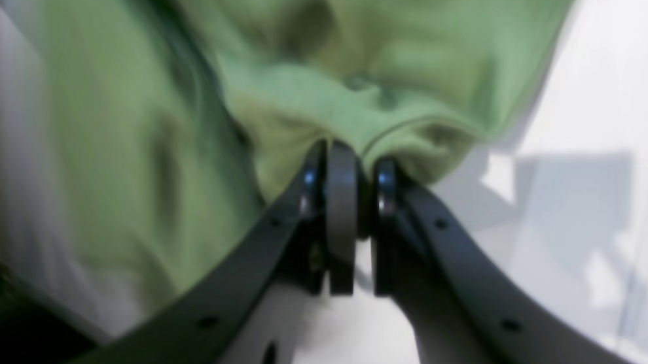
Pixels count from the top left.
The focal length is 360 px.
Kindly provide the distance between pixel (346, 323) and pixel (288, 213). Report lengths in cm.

16.6 centimeters

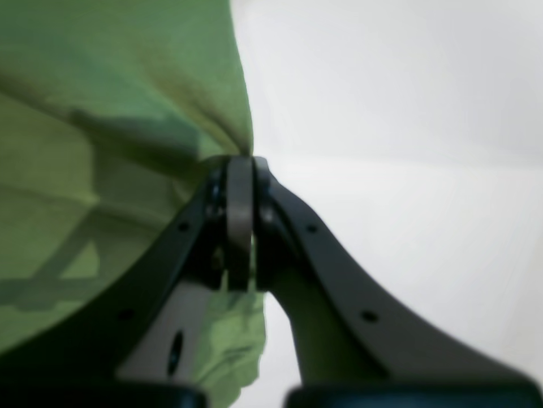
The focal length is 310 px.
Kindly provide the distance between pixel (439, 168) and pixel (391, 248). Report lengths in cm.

6.4 centimeters

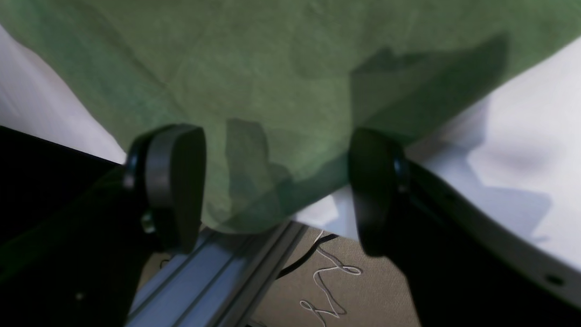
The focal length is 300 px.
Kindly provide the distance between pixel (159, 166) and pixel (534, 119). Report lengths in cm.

12.3 centimeters

